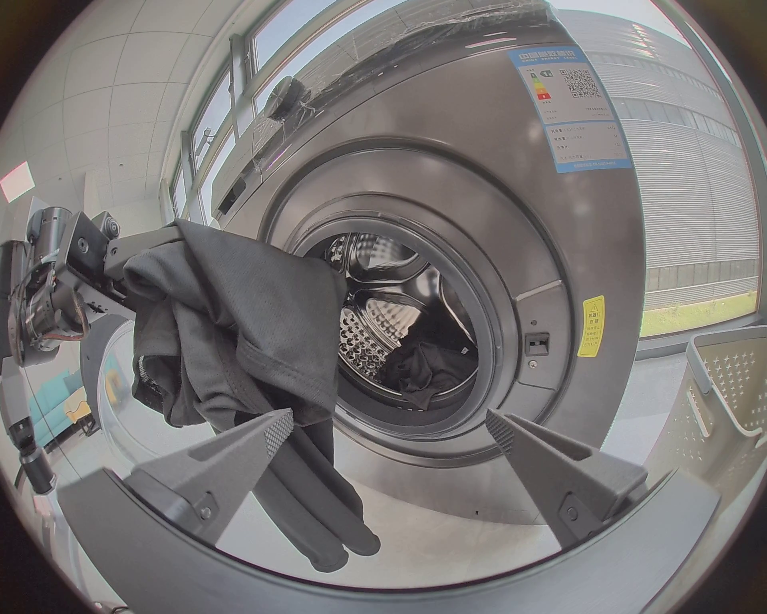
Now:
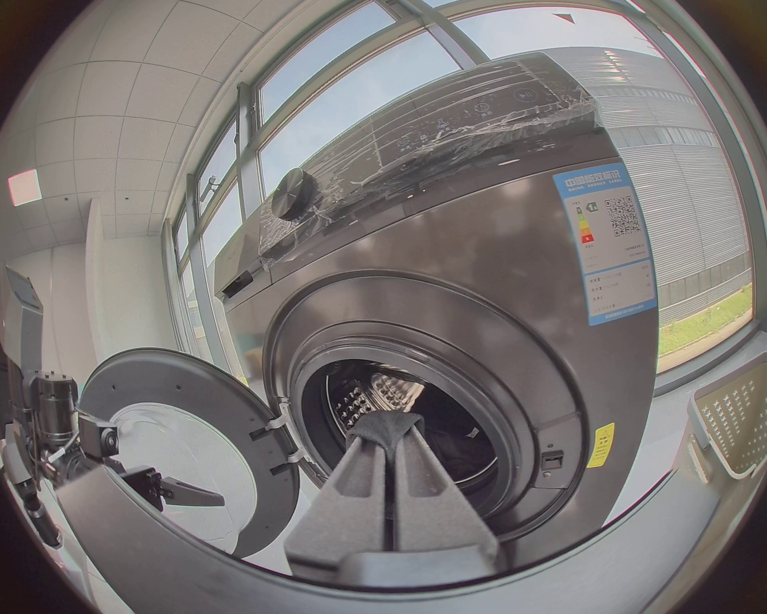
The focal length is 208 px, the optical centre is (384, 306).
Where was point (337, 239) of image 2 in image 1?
[319, 123]
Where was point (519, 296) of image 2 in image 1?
[482, 146]
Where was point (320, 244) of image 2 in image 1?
[304, 130]
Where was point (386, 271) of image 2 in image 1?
[360, 141]
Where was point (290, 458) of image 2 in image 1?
hidden
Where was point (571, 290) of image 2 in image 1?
[533, 139]
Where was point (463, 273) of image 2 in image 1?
[428, 131]
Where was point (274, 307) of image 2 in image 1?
[264, 205]
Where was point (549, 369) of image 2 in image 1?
[523, 223]
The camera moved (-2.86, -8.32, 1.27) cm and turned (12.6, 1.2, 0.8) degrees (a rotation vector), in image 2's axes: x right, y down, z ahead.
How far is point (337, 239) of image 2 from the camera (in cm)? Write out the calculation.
Match in image 1: (319, 123)
Lens distortion: too large to triangulate
Depth ≈ 19.1 cm
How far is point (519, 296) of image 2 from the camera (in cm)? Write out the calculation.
Match in image 1: (482, 146)
Lens distortion: too large to triangulate
Depth ≈ 13.3 cm
